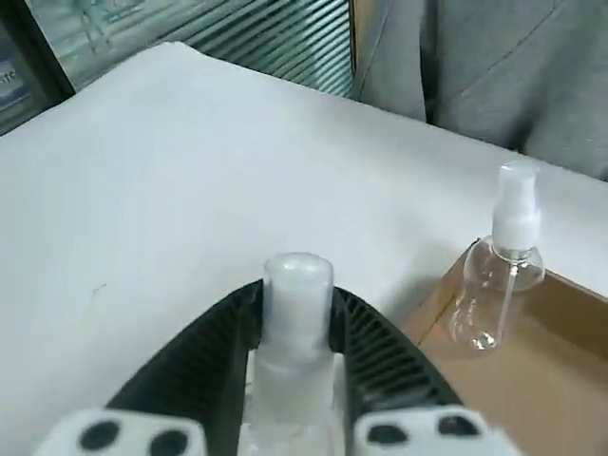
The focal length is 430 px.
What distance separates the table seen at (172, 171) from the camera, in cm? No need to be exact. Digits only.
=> 45
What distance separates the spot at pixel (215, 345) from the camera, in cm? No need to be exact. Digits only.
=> 10
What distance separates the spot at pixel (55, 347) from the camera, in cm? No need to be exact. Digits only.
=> 33
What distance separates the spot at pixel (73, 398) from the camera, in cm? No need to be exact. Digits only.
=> 31
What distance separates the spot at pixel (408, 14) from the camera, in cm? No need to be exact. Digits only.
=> 43
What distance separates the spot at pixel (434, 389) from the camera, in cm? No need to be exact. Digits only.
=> 9
